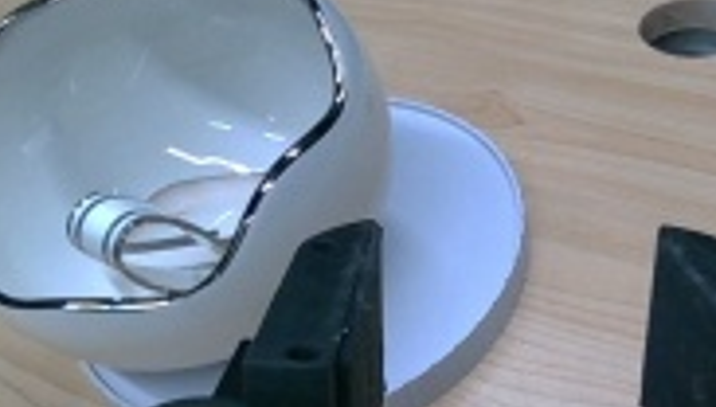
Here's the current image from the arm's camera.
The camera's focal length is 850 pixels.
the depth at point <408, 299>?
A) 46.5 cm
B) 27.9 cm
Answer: B
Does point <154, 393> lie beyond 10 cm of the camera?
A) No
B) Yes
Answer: B
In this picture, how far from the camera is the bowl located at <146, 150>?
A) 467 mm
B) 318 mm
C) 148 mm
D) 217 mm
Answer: B
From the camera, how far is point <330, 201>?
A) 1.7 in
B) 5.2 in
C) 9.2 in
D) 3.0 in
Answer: C
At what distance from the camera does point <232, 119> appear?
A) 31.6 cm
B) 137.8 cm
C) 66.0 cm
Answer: A
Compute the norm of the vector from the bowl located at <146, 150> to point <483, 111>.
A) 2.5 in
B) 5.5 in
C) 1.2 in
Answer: B
